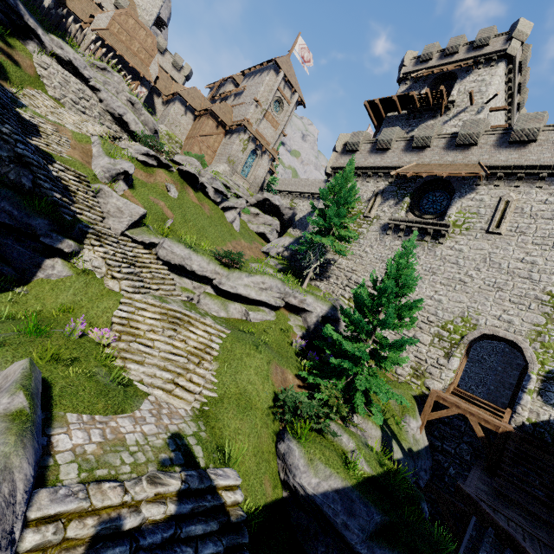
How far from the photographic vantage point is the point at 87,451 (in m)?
5.32

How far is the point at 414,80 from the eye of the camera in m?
31.2

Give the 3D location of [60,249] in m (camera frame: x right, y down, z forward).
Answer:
(-7.82, -0.98, 9.98)

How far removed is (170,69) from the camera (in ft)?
146

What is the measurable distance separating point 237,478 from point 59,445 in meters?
3.68

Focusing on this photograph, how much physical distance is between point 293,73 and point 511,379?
138 feet

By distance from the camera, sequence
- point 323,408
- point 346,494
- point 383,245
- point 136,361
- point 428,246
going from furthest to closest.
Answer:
point 383,245
point 428,246
point 323,408
point 136,361
point 346,494

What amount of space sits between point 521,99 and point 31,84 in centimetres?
4476

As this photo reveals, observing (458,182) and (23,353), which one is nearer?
(23,353)

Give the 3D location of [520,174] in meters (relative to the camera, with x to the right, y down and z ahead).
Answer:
(14.71, -6.19, 16.72)

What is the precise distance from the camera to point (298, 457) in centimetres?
795

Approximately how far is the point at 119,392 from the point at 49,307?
4.56 metres

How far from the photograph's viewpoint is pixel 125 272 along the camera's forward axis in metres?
11.4

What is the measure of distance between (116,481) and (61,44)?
27307 mm

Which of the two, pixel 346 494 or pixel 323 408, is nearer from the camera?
pixel 346 494

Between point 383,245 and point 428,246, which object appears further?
point 383,245

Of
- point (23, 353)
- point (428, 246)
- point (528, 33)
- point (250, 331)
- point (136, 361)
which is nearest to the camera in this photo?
point (23, 353)

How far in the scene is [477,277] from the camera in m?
16.5

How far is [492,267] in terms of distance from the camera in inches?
640

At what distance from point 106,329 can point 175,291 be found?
5.23m

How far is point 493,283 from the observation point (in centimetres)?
1595

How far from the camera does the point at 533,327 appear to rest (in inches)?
563

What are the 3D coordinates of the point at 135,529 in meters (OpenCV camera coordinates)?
(-2.39, 4.27, 4.68)
